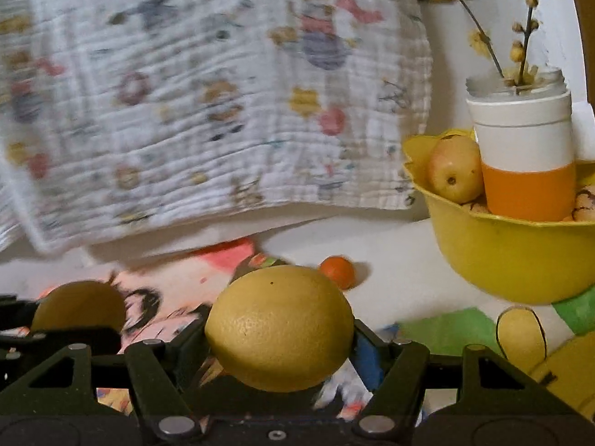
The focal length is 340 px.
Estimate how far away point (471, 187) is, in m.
0.24
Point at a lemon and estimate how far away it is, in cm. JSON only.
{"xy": [279, 328], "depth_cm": 11.3}
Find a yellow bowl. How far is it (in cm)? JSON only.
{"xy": [525, 262], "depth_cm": 17.7}
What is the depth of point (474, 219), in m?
0.18
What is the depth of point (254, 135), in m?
0.30
